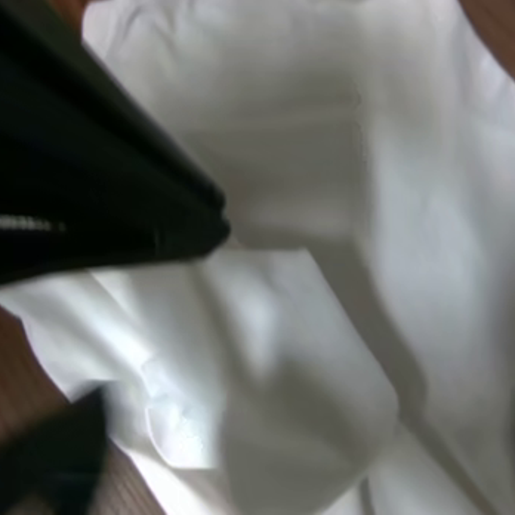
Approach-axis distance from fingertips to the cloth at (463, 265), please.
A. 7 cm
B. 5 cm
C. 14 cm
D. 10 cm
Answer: C.
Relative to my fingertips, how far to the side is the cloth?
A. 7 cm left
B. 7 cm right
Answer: B.
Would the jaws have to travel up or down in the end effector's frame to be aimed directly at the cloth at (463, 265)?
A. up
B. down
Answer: B.
